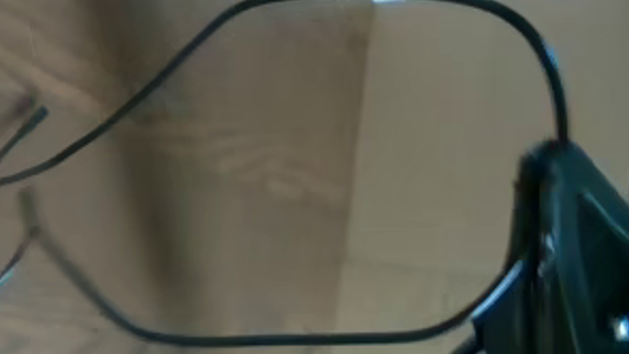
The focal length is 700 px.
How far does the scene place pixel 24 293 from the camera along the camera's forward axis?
1.629 ft

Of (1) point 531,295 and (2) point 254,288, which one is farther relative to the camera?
(2) point 254,288

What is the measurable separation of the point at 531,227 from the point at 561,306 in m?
0.03

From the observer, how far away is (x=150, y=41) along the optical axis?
0.62 m

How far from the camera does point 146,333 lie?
2.074 feet

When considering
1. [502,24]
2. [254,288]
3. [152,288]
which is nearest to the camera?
[152,288]

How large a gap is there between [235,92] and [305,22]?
196 mm

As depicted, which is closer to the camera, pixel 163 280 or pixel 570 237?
pixel 570 237

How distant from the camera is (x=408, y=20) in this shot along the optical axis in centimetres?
109.7

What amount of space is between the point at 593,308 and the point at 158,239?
474 mm

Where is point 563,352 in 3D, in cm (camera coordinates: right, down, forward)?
(8.0, 5.7, 22.8)

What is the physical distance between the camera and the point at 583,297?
0.23 m

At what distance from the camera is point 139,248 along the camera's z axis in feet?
2.03

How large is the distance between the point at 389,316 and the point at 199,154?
0.45 m

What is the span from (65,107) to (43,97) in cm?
2.4

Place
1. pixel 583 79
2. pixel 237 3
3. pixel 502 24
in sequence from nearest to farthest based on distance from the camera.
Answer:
1. pixel 237 3
2. pixel 583 79
3. pixel 502 24

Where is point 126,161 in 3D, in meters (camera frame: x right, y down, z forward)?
(-0.166, -0.014, 0.599)

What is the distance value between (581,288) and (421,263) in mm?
797

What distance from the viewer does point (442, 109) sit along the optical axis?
1.04m

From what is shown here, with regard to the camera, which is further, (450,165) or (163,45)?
(450,165)

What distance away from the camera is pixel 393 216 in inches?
41.13

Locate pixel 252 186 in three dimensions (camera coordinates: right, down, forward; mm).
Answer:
(-74, 12, 806)

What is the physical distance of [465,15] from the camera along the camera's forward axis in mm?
1063
